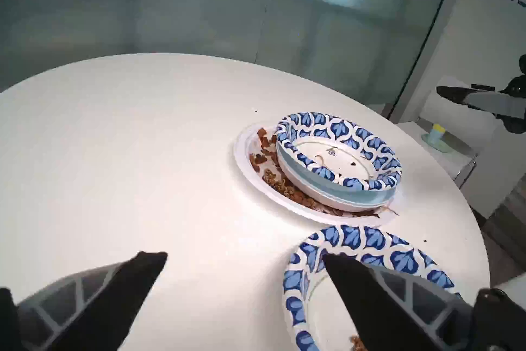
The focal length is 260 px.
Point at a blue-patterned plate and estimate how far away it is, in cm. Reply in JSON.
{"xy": [362, 144], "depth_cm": 41.7}
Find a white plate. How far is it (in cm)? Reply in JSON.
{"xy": [248, 142], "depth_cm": 40.8}
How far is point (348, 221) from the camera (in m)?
0.304
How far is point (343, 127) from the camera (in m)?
0.427
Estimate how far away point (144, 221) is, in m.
0.273
